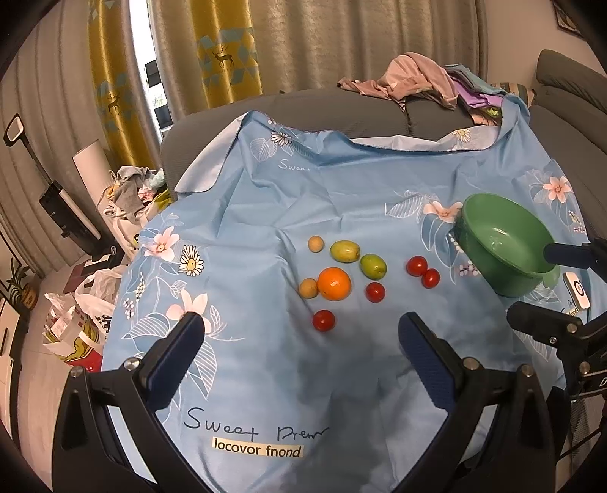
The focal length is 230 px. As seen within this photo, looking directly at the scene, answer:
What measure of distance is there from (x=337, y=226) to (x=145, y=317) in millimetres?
362

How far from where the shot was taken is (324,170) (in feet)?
1.926

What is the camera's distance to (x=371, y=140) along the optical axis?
586mm

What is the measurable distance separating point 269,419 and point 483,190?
0.669 metres

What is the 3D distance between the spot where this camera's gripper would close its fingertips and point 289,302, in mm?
161

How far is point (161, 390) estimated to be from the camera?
61 mm

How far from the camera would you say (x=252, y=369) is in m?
0.247

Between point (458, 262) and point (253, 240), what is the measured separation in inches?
12.98

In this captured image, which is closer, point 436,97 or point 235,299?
point 235,299

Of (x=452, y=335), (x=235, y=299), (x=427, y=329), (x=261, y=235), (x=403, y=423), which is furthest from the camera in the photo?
(x=261, y=235)

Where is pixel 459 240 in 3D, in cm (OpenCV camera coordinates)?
(25.5, -1.2, 32.2)

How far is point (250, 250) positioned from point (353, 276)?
0.163 metres

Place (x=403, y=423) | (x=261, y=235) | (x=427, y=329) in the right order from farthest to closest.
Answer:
(x=261, y=235)
(x=403, y=423)
(x=427, y=329)

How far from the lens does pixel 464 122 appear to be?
1.862ft

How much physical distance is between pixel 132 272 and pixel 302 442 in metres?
0.422

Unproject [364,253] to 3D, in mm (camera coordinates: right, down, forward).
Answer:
(96, 9, 367)

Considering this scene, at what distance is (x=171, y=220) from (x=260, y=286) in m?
0.322

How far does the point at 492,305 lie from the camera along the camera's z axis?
22.7cm

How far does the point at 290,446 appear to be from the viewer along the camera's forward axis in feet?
0.564

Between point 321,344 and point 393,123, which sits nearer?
point 321,344

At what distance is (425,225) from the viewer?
37.3cm

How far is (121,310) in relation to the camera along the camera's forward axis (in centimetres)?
31.6

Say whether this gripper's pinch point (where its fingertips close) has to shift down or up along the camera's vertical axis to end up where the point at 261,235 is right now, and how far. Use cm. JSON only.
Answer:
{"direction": "up", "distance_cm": 5.6}

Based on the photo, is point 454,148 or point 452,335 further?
point 454,148

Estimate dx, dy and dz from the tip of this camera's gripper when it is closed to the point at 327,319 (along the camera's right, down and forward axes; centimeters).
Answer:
(2.9, 5.1, 14.2)

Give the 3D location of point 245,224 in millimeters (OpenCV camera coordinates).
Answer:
(-105, -42, 405)

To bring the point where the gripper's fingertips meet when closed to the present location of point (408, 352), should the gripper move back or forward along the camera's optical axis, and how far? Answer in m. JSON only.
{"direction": "back", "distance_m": 0.036}
